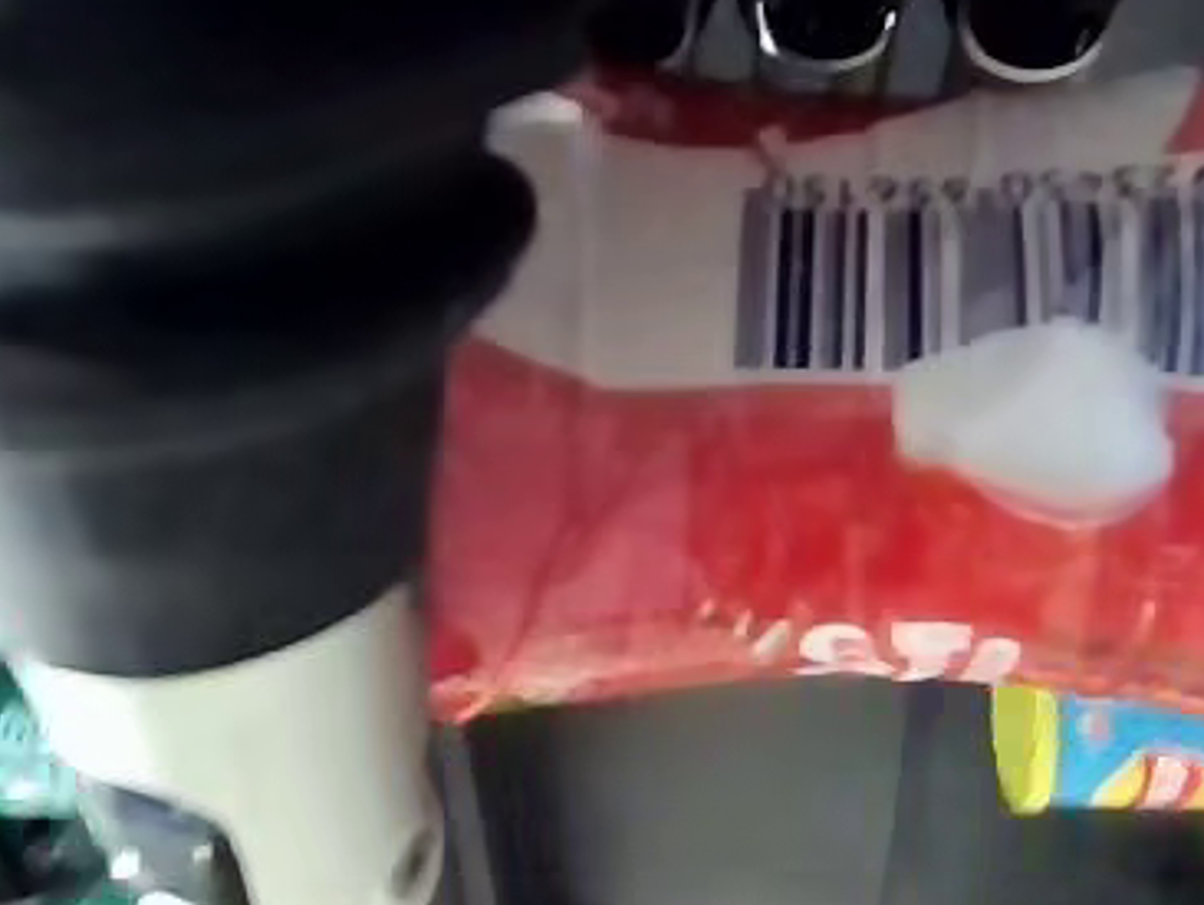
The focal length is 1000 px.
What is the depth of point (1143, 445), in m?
0.08
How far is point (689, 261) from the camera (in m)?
0.09
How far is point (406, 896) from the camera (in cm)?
8.3
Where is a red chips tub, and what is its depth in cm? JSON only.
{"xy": [1060, 389], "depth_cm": 8.2}
